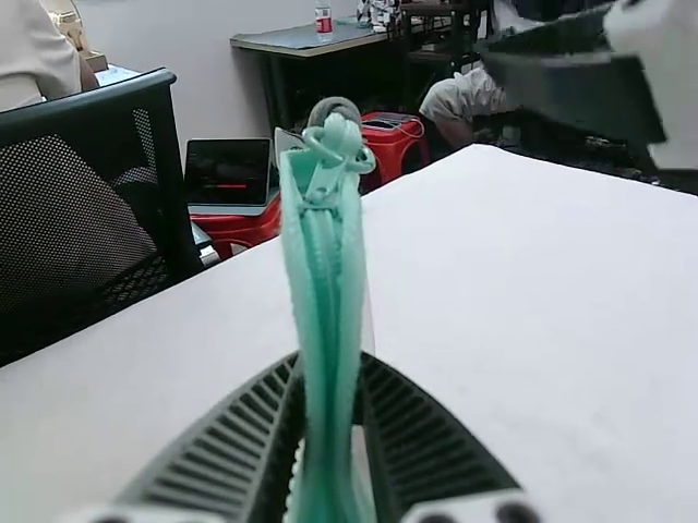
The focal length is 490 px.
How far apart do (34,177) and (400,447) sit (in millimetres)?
558

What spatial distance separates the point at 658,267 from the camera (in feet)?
1.33

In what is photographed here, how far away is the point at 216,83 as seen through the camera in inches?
85.79

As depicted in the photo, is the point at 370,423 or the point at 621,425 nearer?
the point at 370,423

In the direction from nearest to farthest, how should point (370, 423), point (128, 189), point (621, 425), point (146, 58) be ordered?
point (370, 423)
point (621, 425)
point (128, 189)
point (146, 58)

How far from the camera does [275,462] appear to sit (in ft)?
0.31

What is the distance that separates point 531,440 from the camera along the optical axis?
0.957 ft

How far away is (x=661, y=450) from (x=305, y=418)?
0.26 meters

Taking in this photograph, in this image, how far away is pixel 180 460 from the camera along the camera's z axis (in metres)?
0.09

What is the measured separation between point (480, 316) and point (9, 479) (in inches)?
13.37

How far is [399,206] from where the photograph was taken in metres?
0.54

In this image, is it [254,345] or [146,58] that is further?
[146,58]

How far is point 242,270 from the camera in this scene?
1.539ft

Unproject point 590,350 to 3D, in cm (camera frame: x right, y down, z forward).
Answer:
(16.7, 6.0, 34.3)

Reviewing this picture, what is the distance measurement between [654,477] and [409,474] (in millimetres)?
248

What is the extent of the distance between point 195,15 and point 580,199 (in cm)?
199.0

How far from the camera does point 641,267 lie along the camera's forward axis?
0.41 m

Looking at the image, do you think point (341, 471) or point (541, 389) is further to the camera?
point (541, 389)

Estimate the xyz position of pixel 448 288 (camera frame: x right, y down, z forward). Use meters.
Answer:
(0.083, 0.021, 0.415)

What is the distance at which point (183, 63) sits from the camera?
2075mm

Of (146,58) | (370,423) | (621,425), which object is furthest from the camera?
(146,58)

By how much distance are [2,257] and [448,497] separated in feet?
1.99

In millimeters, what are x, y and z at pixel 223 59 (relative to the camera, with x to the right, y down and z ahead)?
(-555, -890, 2156)
